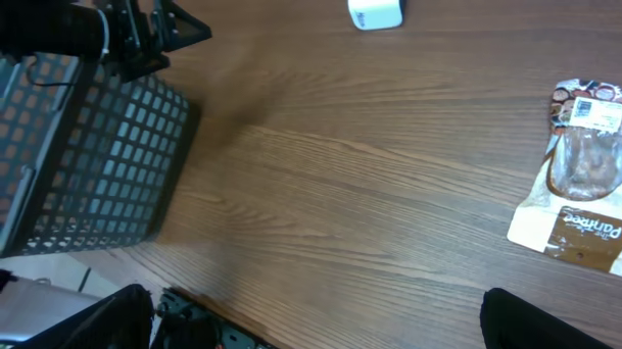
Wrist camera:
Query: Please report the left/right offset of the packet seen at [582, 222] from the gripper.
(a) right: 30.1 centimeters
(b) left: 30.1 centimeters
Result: a
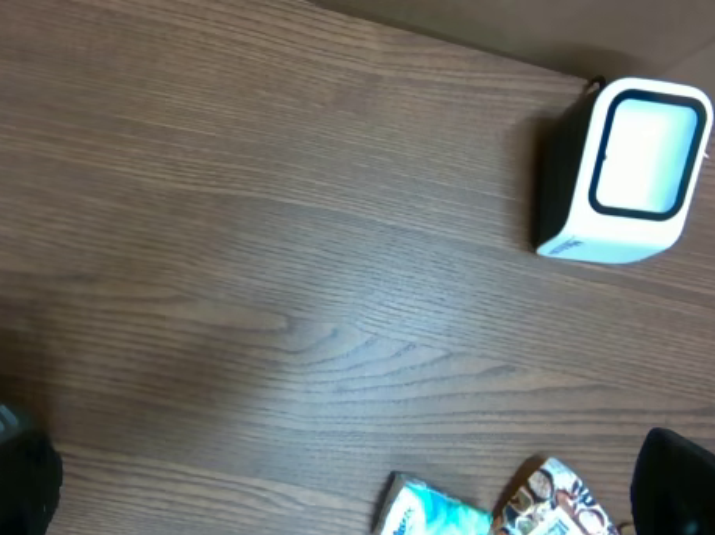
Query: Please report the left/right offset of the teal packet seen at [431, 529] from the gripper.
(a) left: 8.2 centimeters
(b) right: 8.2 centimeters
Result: b
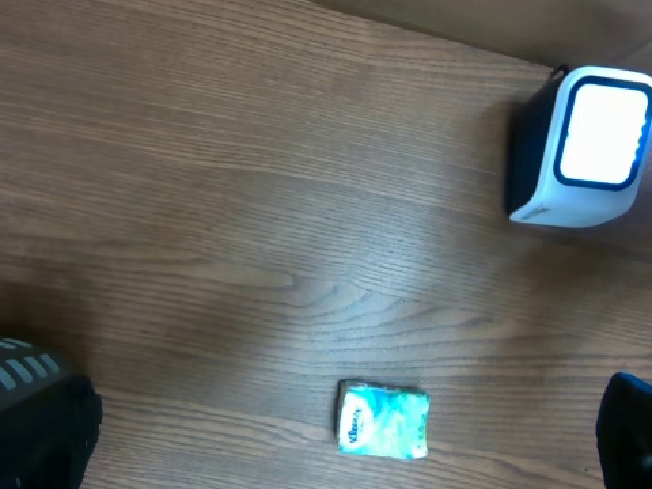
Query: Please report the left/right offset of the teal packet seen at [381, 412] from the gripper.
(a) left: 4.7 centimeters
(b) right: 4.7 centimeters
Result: b
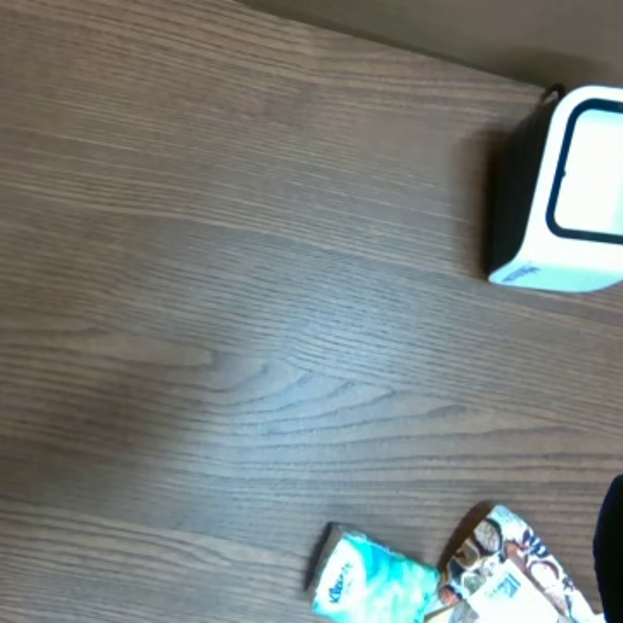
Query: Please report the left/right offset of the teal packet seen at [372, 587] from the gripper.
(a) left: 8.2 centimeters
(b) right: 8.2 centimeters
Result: b
